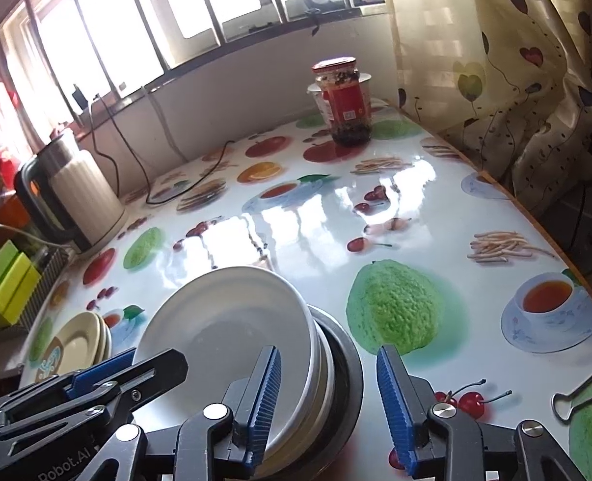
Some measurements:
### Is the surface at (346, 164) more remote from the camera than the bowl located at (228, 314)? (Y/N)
Y

